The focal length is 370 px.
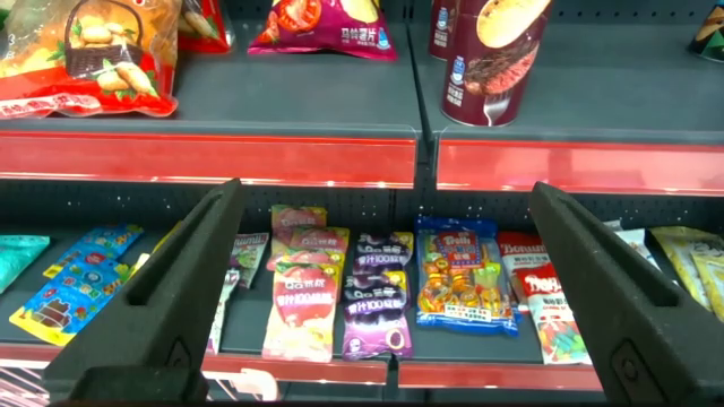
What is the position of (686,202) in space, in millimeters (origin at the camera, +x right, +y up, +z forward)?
(669, 10, 743)

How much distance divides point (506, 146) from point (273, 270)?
19.72 inches

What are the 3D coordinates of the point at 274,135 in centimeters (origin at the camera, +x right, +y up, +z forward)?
(-6.7, 5.8, 29.5)

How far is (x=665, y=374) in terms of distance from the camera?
6.9 cm

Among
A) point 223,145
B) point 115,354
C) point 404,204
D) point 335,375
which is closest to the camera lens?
point 115,354

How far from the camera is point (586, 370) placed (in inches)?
22.44

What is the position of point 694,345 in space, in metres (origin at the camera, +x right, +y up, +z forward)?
(0.063, -0.026, 0.069)

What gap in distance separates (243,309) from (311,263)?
13.9 cm

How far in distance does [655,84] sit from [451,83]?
23.3cm

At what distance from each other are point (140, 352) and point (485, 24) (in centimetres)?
27.7

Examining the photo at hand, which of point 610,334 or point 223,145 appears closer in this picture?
point 610,334

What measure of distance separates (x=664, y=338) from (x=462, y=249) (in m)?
0.624

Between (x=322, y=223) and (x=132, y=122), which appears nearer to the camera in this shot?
(x=132, y=122)

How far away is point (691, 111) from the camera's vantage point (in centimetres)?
31.9

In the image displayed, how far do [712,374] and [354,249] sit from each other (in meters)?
0.659

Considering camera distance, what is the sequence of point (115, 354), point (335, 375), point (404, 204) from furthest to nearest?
point (404, 204) > point (335, 375) > point (115, 354)

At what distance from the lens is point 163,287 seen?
0.082m

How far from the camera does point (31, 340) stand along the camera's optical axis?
664 mm

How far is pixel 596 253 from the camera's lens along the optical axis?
0.093m

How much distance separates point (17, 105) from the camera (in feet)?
1.032

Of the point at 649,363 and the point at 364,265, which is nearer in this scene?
the point at 649,363

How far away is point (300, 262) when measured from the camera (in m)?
0.665

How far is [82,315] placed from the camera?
67.2cm
